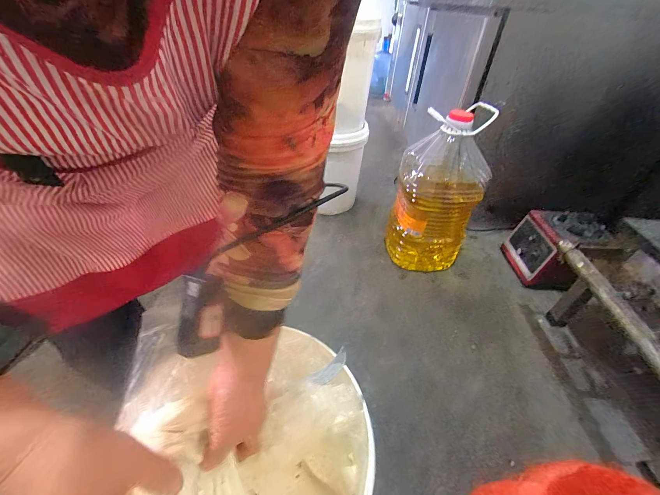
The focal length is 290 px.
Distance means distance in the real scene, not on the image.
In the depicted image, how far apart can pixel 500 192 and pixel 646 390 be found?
78.8 cm

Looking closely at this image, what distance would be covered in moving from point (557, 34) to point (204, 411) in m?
1.373

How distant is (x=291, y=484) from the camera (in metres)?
0.362

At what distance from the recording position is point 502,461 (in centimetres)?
64.4

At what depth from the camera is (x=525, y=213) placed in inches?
42.35

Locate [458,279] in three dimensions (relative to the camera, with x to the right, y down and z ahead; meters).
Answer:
(0.471, 0.118, 1.071)

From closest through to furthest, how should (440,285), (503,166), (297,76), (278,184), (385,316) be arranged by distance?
(297,76) → (278,184) → (385,316) → (440,285) → (503,166)

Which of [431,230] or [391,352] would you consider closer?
[391,352]

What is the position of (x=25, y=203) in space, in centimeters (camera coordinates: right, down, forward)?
(-37.3, -5.4, 35.8)

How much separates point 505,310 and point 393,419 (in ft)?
1.712

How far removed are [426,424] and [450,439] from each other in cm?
5.7

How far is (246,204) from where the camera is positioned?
10.24 inches

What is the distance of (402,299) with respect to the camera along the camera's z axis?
3.262 feet

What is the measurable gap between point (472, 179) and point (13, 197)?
3.437 feet

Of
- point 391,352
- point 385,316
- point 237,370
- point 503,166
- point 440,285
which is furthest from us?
point 503,166

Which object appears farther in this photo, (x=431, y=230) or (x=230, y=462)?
(x=431, y=230)

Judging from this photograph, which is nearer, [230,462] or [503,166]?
[230,462]

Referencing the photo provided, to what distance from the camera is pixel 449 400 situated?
0.751 m

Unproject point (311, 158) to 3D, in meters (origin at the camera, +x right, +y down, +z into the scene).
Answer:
(-0.016, -0.076, 0.250)

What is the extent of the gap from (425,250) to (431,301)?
0.621 feet

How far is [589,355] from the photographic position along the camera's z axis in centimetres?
82.1

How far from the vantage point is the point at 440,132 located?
841 millimetres

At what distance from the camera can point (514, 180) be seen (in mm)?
1143
